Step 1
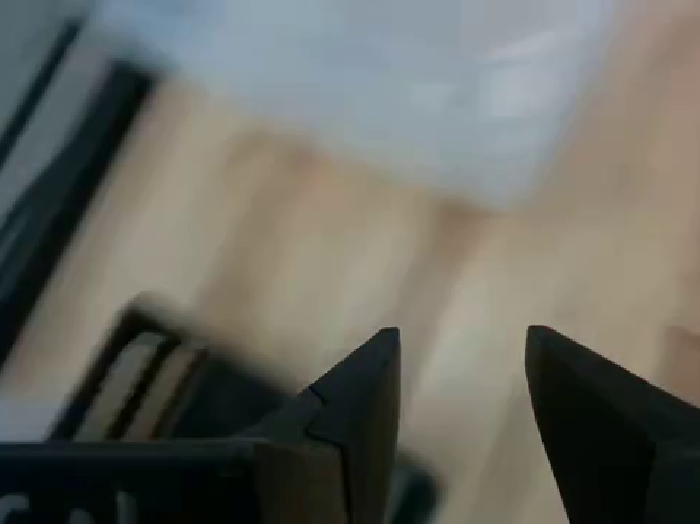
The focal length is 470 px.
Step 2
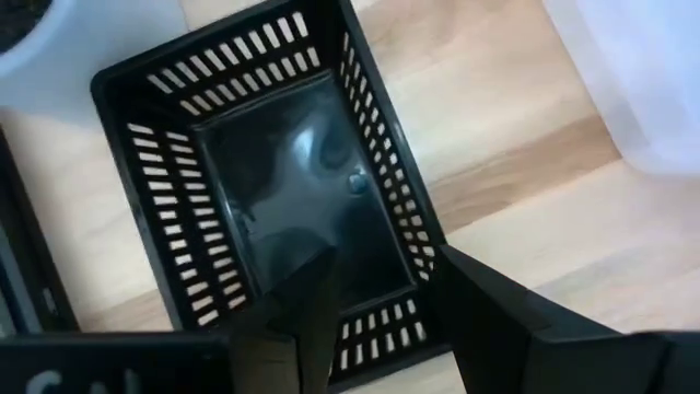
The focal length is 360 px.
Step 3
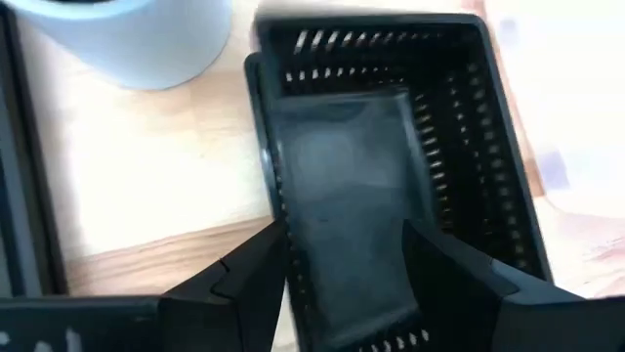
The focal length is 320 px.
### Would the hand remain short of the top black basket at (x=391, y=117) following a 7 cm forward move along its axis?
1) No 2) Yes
2

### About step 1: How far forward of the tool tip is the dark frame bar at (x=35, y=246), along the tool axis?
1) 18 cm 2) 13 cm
1

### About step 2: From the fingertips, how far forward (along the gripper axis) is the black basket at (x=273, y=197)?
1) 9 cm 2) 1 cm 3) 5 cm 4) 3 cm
1

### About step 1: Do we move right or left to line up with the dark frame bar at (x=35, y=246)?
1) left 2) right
1

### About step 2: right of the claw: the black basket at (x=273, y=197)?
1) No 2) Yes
1

